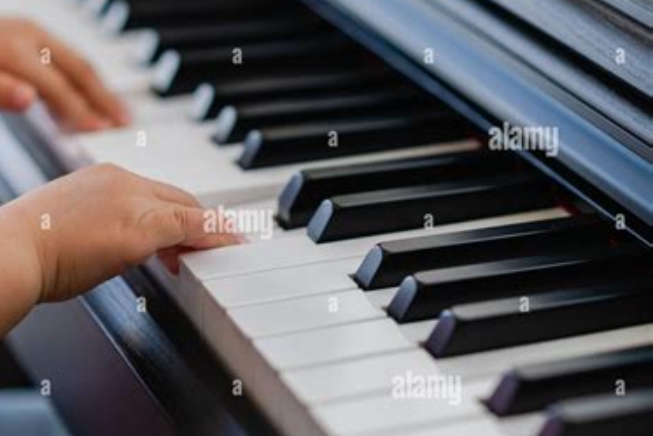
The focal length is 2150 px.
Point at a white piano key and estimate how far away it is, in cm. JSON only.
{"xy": [322, 251], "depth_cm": 76.8}
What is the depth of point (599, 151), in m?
0.748
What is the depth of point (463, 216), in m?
0.787
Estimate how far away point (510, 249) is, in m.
0.758
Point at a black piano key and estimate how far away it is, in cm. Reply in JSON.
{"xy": [477, 247], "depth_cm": 75.5}
